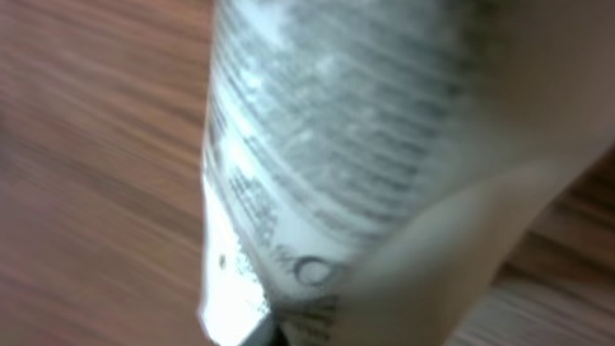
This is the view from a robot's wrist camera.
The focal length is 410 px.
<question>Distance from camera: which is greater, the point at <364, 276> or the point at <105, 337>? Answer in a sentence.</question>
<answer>That would be the point at <105, 337>.</answer>
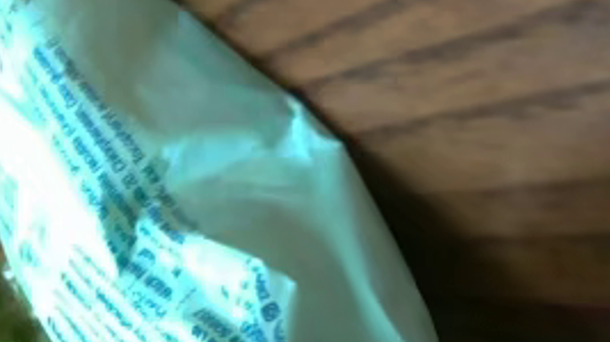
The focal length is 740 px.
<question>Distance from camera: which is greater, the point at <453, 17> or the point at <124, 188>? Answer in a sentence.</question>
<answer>That would be the point at <124, 188>.</answer>
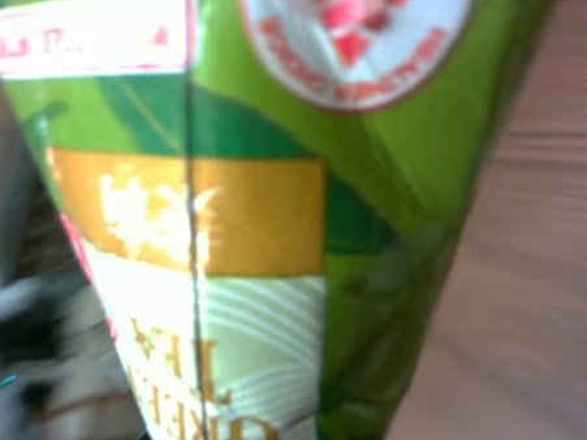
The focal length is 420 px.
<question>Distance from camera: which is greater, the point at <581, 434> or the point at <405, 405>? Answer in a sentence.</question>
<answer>That would be the point at <405, 405>.</answer>
